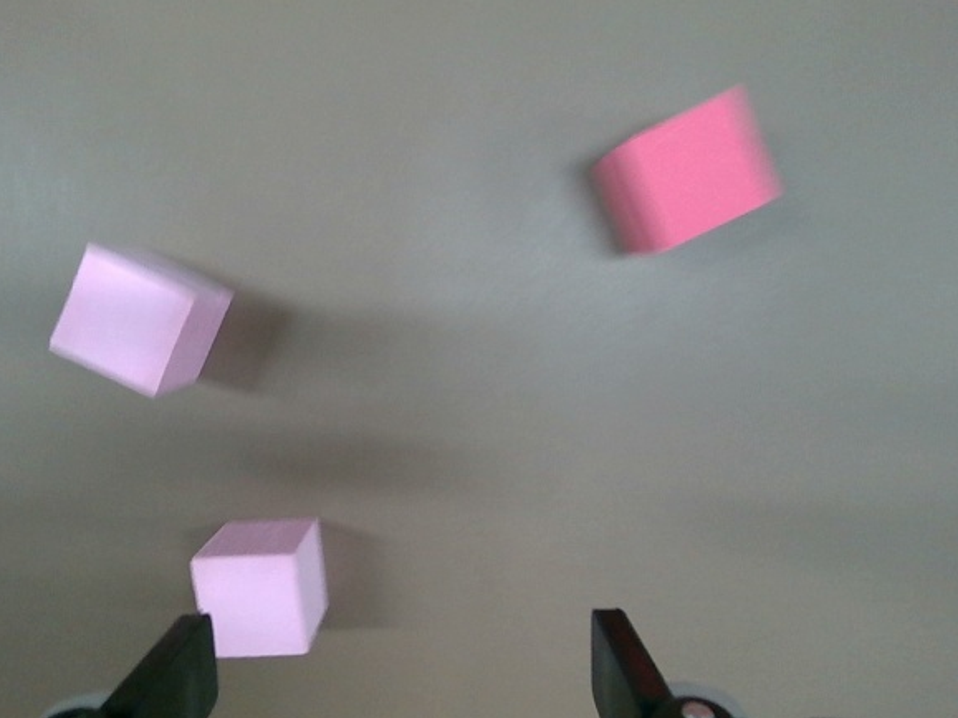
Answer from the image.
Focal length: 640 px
Question: If a waterline drawn on the image rose steadily from its bottom edge, which of the straight-set pink block at (x=260, y=586) or the turned pink block at (x=138, y=318) would it reach first?
1) the turned pink block
2) the straight-set pink block
Answer: 2

Question: Which sideways nudge to the turned pink block at (x=138, y=318) is the risky one with the red cube at (x=685, y=169) nearby, left or right from the camera's view?
1) right
2) left
Answer: 1

Question: Is the straight-set pink block at (x=260, y=586) in the direction the gripper goes when it moves left in the camera image?
1) no
2) yes
Answer: 2

Question: Which side of the frame, right or left, would you cut away to lose the straight-set pink block at (x=260, y=586) while keeping the red cube at (x=685, y=169)?
1) left
2) right
Answer: 1

Question: Using screen coordinates where y increases downward, is the dy needed to move a cursor from the turned pink block at (x=138, y=318) to the red cube at (x=685, y=169) positive or negative?
1) negative
2) positive
Answer: 1

Question: If you counted objects on each side of the photo's vertical midline, which side's count, right or left, would leave out the turned pink block at (x=138, y=318)?
1) left
2) right
Answer: 2

